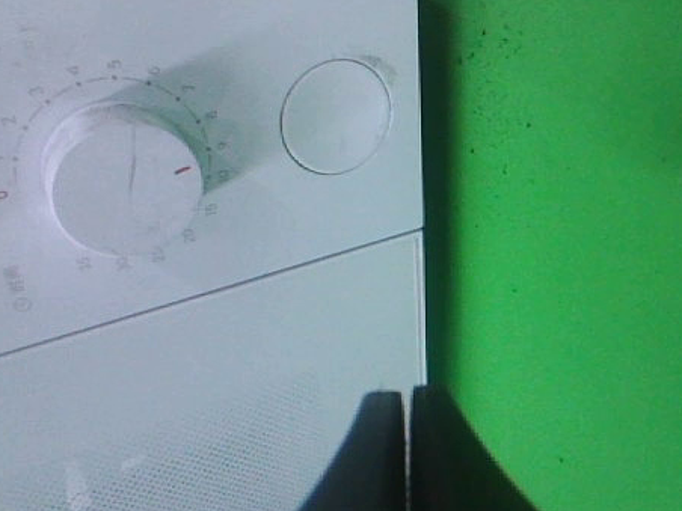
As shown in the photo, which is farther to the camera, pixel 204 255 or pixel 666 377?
pixel 204 255

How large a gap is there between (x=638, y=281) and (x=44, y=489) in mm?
185

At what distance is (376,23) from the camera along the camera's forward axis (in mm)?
213

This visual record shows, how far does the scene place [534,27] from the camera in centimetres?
19.1

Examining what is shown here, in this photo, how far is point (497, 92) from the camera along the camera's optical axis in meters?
0.216

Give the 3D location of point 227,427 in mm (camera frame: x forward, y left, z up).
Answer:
(257, 38, -57)

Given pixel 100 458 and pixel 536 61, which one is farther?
pixel 100 458

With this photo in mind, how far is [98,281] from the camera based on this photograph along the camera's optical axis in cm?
21.4

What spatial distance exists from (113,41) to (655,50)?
0.125 meters

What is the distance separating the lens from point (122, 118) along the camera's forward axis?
0.186 meters

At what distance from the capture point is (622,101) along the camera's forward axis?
6.53 inches

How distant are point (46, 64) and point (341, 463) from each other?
135 mm

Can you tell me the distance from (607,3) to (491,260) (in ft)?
0.322

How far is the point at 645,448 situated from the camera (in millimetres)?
188

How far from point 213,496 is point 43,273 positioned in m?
0.106

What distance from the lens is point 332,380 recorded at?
0.265 m

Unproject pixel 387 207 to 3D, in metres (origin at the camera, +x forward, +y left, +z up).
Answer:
(0.240, -0.015, 0.015)

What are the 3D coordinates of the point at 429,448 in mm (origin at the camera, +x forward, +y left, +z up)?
(98, -11, -25)

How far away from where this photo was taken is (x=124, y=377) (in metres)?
0.232

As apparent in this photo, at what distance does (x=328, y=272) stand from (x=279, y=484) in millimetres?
87

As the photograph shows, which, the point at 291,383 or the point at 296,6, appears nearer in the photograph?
the point at 296,6
